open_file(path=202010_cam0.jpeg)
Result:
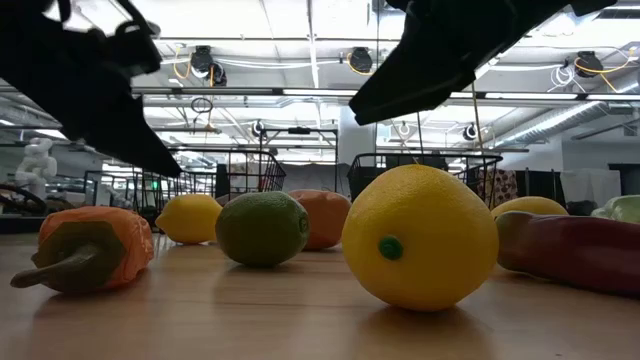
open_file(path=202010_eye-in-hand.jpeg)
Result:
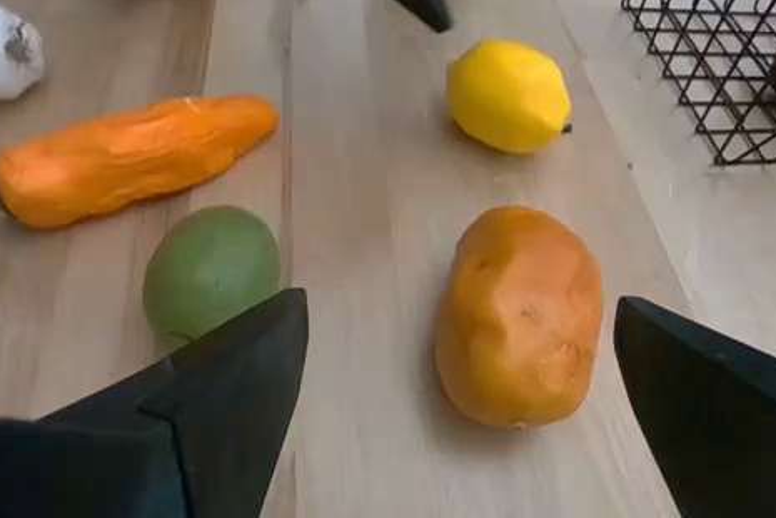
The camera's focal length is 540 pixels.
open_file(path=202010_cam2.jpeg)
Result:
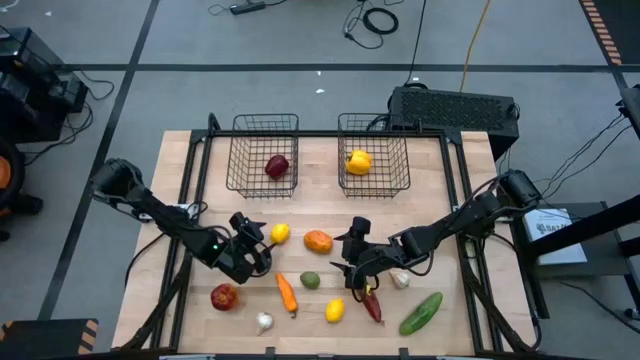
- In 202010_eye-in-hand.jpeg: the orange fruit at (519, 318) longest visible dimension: 83 millimeters
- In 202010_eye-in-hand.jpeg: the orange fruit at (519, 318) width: 58 millimeters
